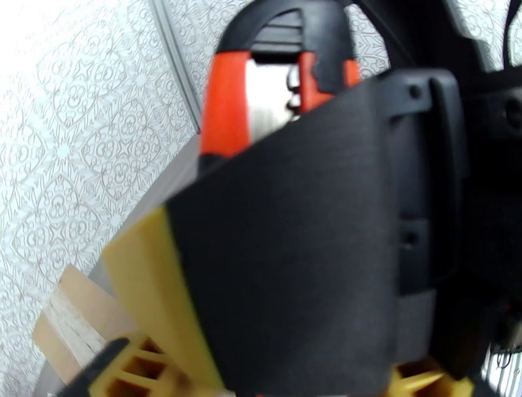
How would the gripper need to translate, in its own coordinates, for its tips to touch the taped box at <80, 317>?
a. left: 22.1 cm, down: 14.1 cm, forward: 6.9 cm
b. right: 22.1 cm, up: 14.1 cm, forward: 6.9 cm
c. right: 22.1 cm, down: 14.1 cm, forward: 6.9 cm
d. left: 22.1 cm, up: 14.1 cm, forward: 6.9 cm
=> a
